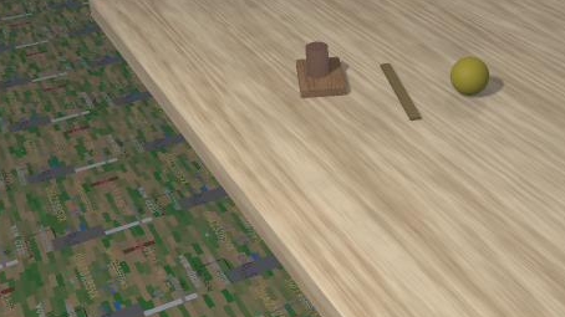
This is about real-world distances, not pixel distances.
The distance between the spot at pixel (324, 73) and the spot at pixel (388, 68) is 3.0 inches.
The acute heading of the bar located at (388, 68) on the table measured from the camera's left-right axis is 83 degrees.
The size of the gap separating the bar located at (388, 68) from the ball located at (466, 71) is 1.8 inches.
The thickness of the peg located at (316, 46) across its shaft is 0.9 inches.
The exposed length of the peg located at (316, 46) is 1.2 inches.
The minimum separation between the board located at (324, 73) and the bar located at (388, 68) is 1.8 inches.
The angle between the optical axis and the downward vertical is 58 degrees.
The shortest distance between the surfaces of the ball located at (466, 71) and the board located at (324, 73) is 4.2 inches.
